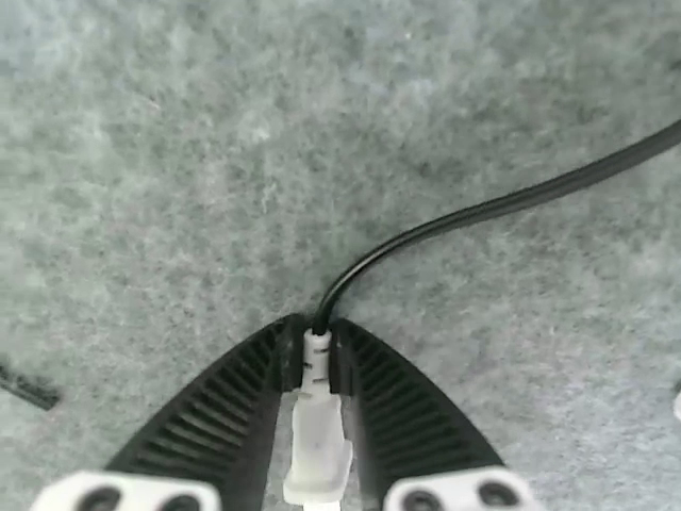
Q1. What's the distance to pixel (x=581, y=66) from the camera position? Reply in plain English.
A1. Pixel (x=581, y=66) has a depth from the camera of 9.9 cm.

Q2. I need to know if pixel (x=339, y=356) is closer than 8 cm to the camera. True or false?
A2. False.

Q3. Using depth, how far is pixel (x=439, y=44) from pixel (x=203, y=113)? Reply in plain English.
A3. In the real scene, pixel (x=439, y=44) and pixel (x=203, y=113) are separated by 5.0 cm, point to point.

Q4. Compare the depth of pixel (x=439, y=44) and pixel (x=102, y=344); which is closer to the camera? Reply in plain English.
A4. Looking at pixel (x=439, y=44) and pixel (x=102, y=344), the camera sits closer to pixel (x=439, y=44).

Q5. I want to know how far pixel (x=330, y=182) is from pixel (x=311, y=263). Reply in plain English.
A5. In the real scene, pixel (x=330, y=182) and pixel (x=311, y=263) are separated by 2.0 cm, point to point.

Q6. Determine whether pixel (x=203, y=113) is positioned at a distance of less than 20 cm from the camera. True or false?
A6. True.

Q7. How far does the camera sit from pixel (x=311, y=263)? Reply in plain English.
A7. The range from the camera to pixel (x=311, y=263) is 11.4 cm.

